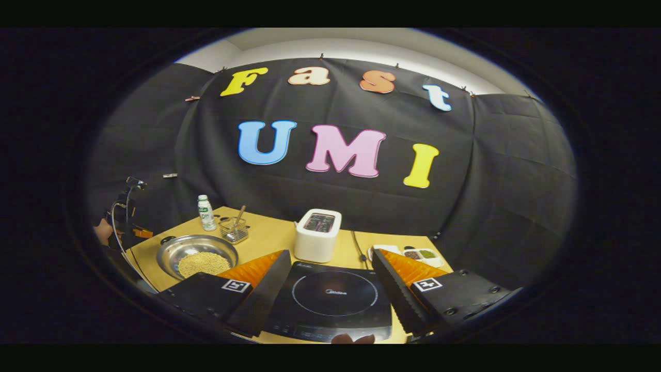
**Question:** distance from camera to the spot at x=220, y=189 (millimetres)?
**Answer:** 824 mm

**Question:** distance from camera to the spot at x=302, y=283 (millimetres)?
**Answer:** 340 mm

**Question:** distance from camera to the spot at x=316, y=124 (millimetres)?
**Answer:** 704 mm

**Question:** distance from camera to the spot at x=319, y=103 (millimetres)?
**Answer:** 661 mm

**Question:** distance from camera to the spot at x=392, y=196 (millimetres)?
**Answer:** 779 mm

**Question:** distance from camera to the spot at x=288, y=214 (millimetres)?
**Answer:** 887 mm

